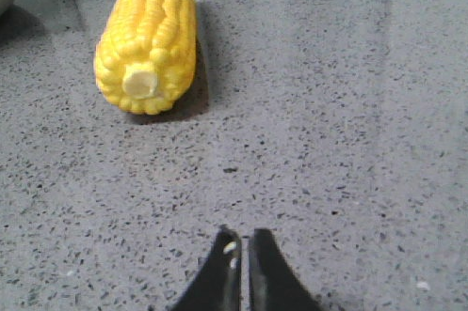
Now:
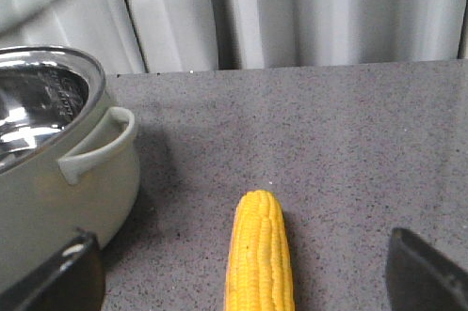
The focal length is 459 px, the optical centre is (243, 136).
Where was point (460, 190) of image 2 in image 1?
out of view
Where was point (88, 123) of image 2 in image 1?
out of view
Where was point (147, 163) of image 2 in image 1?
out of view
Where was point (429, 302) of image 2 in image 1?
on the gripper
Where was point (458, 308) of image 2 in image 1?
on the gripper
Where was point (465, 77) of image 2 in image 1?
out of view
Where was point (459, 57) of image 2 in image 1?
out of view
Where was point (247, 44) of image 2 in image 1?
out of view
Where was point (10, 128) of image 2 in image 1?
out of view
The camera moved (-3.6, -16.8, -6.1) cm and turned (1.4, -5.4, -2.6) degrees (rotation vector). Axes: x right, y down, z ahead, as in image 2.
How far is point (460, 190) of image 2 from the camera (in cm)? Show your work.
Match in image 1: out of view, so can't triangulate
Depth ≈ 42.4 cm
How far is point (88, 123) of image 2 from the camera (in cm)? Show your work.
Match in image 1: out of view, so can't triangulate
Depth ≈ 35.2 cm
